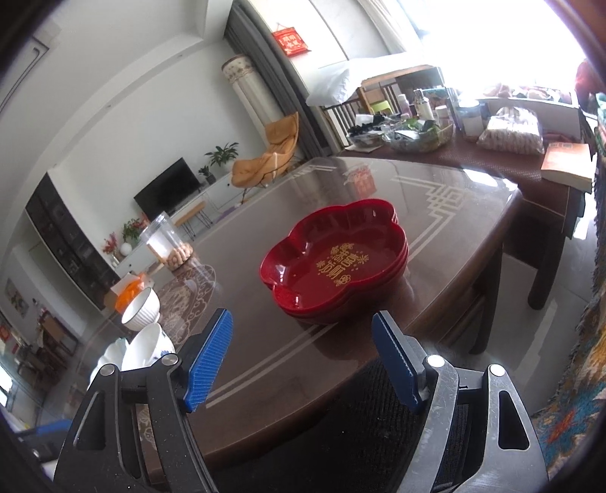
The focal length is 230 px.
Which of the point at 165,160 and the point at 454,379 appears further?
the point at 165,160

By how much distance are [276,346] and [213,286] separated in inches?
9.37

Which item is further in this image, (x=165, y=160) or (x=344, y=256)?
(x=165, y=160)

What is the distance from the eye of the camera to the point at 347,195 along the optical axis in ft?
1.524

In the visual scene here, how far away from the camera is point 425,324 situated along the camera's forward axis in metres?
0.195

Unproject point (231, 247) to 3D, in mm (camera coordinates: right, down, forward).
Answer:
(-164, -8, 548)

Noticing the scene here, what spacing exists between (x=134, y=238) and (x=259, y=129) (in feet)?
7.330

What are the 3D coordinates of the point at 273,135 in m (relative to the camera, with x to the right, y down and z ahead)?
(-0.289, -1.274, 2.348)

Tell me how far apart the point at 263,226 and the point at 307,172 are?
0.946 feet

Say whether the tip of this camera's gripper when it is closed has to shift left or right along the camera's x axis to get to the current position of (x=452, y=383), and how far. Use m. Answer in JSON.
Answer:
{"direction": "right", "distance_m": 0.049}

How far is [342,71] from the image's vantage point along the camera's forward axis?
148.2 cm

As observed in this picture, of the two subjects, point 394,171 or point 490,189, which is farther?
point 394,171

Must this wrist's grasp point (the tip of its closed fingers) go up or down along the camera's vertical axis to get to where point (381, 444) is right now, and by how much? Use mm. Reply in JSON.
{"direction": "down", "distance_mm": 104}

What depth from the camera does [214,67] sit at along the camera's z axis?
2.323 metres

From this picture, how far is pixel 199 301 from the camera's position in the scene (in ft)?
1.395

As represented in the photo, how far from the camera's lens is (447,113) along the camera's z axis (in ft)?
2.006

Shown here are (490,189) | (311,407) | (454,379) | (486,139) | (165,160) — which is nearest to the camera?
(454,379)

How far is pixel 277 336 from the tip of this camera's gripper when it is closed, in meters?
0.155

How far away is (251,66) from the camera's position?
7.093 feet

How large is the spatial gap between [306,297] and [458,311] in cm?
18.4

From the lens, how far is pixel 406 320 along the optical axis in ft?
0.662

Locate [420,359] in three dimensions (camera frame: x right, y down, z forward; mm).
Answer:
(45, 40, 72)

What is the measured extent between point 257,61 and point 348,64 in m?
1.210

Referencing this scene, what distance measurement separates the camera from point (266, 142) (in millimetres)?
2903

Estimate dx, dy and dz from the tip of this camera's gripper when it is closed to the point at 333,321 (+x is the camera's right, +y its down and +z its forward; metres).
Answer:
(0.033, 0.033, 0.096)

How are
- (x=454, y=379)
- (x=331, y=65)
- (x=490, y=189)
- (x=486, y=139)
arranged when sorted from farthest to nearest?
(x=331, y=65)
(x=486, y=139)
(x=490, y=189)
(x=454, y=379)

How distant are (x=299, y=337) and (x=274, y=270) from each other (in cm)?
9.6
